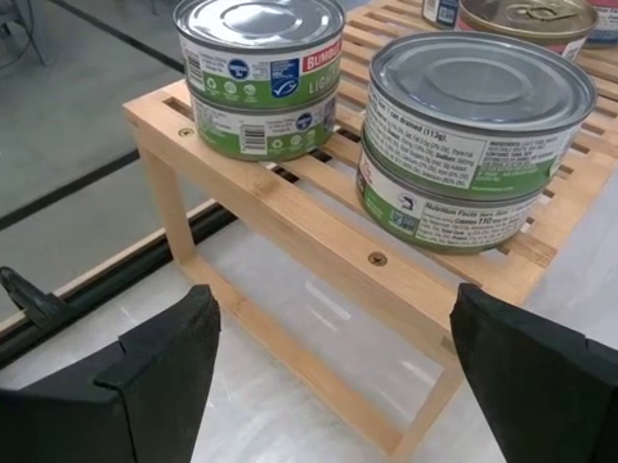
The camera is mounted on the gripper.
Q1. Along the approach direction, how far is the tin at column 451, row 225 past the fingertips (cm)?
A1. I'd say 6.6 cm.

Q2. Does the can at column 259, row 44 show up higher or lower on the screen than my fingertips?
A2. The can at column 259, row 44 is higher in the photo.

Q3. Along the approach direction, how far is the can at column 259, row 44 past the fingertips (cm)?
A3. I'd say 10.7 cm.

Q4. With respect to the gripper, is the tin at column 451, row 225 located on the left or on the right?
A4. Going by the photo, right.

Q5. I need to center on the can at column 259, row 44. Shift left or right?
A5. Left, no doubt.

